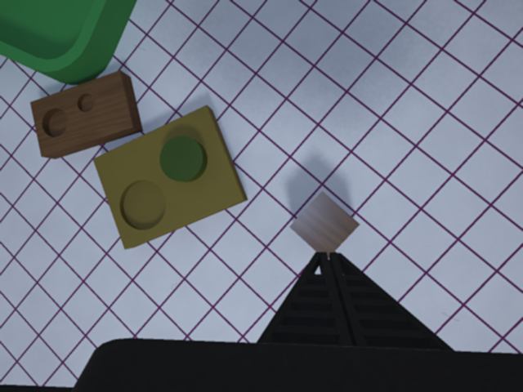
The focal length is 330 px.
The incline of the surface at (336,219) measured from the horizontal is 0°.
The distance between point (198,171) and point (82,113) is 3.5 in.
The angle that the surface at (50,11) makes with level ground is 0°.
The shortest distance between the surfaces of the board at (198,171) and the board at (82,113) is 0.3 in.
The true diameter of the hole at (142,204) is 1.2 in.
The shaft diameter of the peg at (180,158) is 1.0 in.
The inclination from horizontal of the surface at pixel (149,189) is 0°.
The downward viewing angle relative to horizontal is 80°.
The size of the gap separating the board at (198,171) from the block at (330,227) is 1.2 in.
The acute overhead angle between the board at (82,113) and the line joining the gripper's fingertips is 17°.
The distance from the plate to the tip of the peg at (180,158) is 0.3 in.
